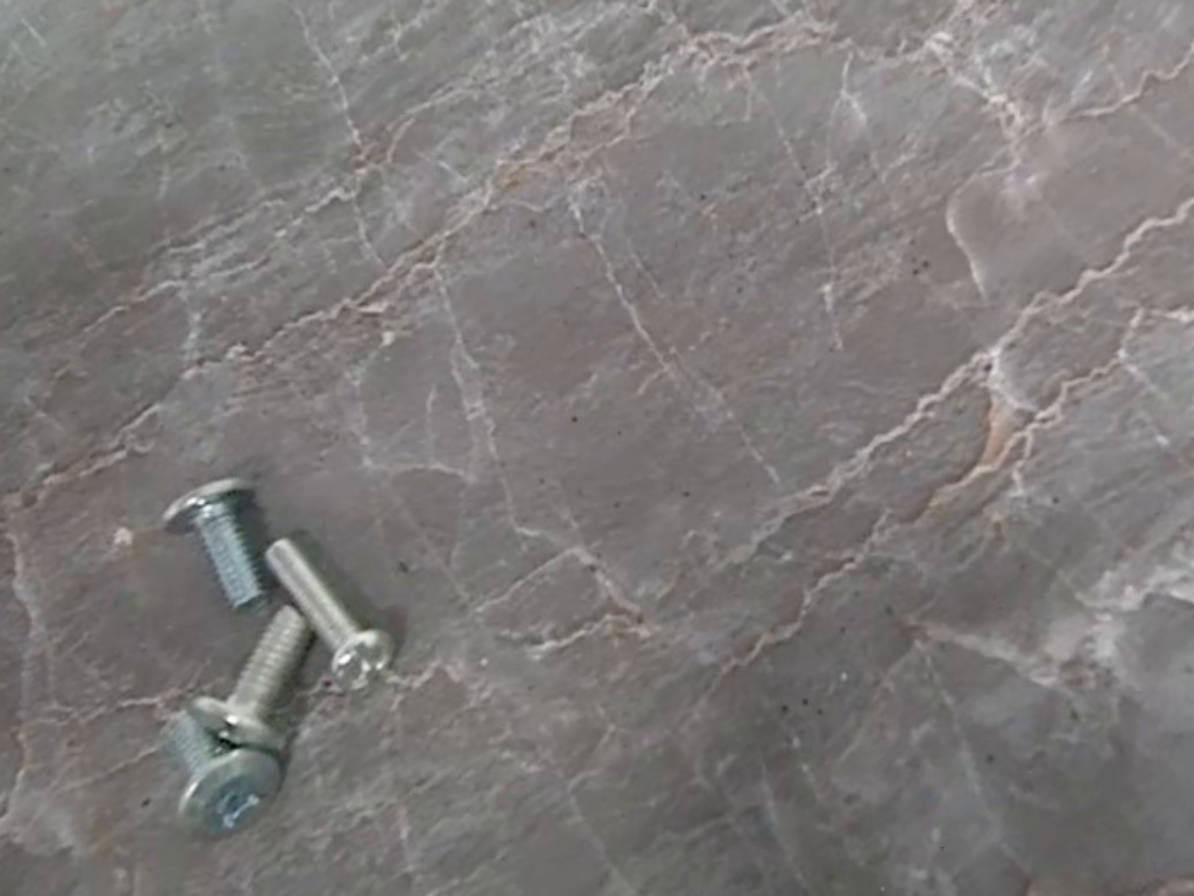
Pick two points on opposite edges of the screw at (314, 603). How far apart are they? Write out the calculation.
Actual span ~ 2.2 cm
Opposite edges: (267, 549), (376, 675)
Span in the image = sqrt((376 - 267)**2 + (675 - 549)**2) = 167 px
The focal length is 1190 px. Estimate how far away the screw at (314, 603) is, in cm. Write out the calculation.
Distance = focal length * actual span / span in the image = 1190 * 2.2 / 167 = 15.7 cm
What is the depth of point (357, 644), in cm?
15.0
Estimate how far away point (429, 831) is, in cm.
14.2
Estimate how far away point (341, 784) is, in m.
0.146
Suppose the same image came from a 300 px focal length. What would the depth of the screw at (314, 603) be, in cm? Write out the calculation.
Distance = focal length * actual span / span in the image = 300 * 2.2 / 167 = 4.0 cm
